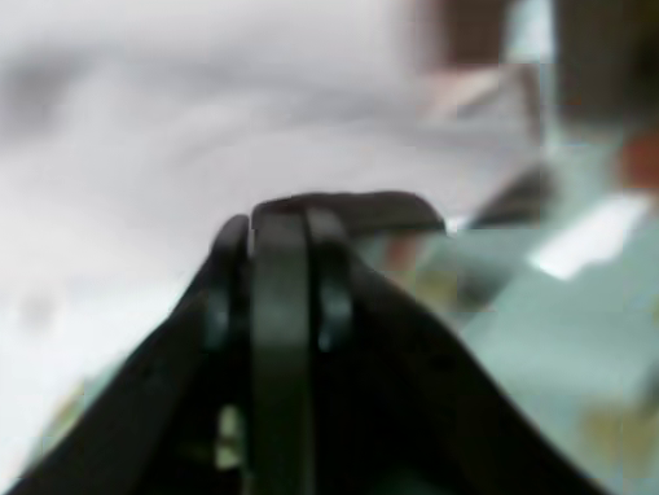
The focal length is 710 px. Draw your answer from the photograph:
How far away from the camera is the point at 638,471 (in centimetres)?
11.0

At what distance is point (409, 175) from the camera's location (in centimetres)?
11.8

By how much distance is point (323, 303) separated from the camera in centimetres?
9.4

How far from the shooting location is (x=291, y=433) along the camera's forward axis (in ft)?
0.294

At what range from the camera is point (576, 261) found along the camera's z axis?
0.359 feet

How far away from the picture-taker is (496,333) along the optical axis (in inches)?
4.45
